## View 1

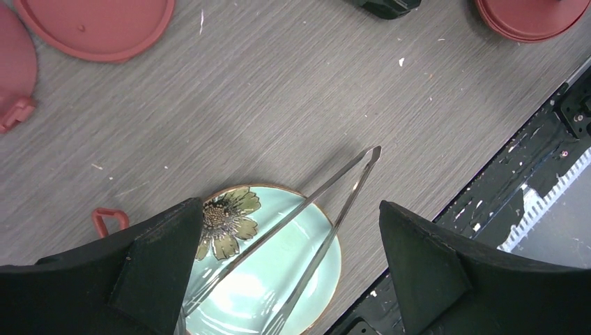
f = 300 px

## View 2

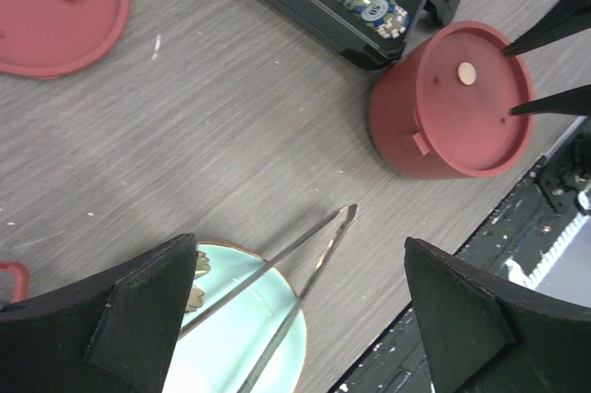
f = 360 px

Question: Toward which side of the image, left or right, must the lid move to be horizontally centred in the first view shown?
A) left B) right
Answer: B)

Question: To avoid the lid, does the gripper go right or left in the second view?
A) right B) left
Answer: B)

